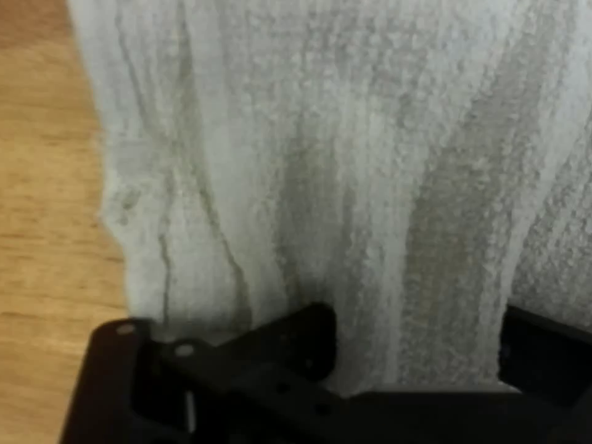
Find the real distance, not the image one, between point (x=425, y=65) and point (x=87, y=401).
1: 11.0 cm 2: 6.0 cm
1

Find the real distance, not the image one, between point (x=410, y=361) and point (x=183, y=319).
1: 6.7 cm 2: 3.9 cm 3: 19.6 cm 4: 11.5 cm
1

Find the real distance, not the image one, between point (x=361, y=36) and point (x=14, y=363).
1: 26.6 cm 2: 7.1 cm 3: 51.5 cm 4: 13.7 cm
4

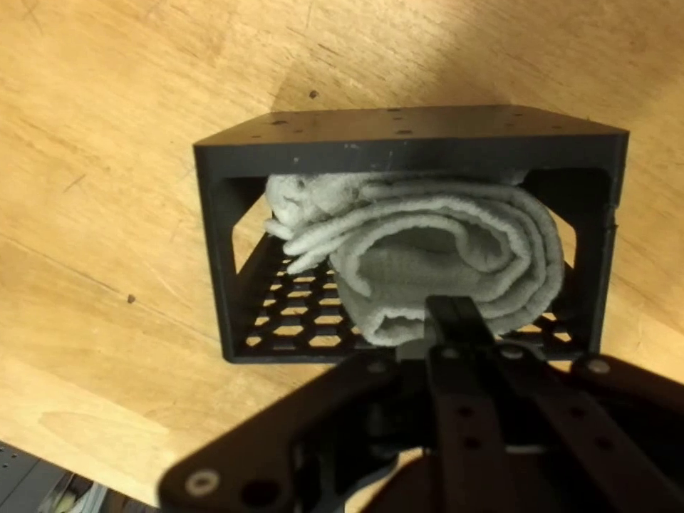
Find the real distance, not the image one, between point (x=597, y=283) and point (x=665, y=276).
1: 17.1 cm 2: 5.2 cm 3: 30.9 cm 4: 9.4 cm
1

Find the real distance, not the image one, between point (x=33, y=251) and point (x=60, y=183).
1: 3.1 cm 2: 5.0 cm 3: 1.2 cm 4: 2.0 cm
2

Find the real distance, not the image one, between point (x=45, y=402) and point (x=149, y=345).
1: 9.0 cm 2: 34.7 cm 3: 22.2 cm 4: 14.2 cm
1

